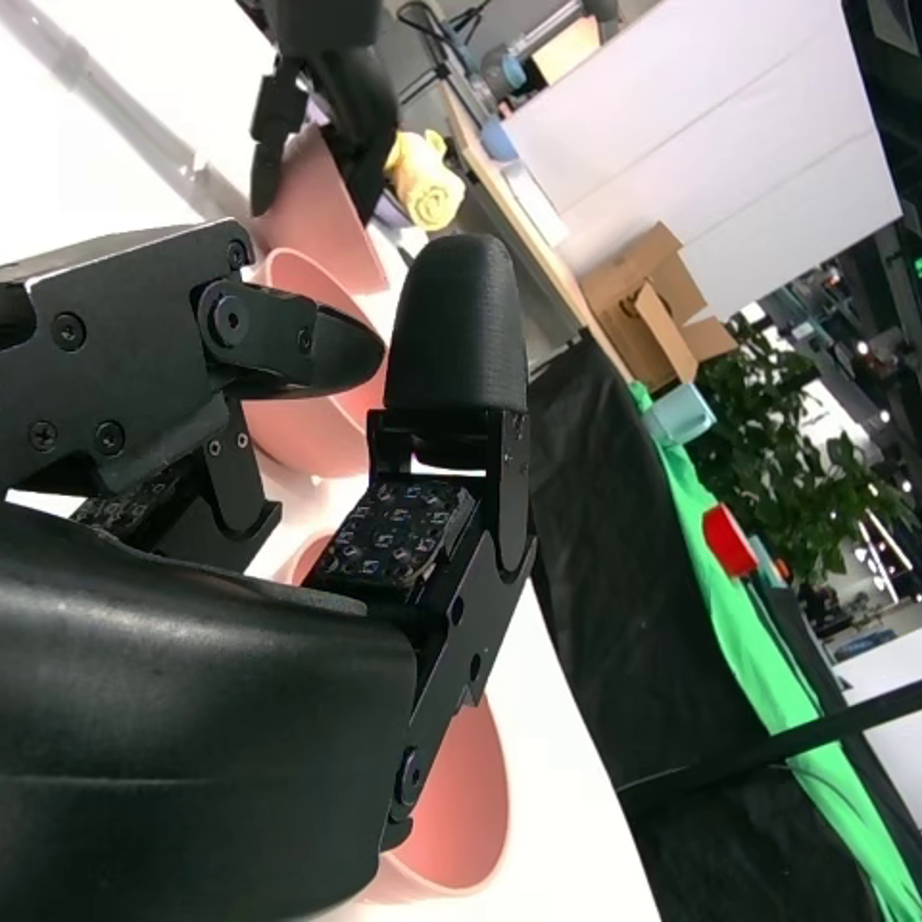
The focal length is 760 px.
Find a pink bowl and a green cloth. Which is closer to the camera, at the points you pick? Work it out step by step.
Pink bowl: pixel (314, 219), depth ≈ 47.3 cm
Green cloth: pixel (782, 700), depth ≈ 82.9 cm
Compare the depths: 47.3 < 82.9
Closer: pink bowl
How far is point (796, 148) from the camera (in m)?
2.202
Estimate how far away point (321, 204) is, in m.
0.470
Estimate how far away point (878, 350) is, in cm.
450.6
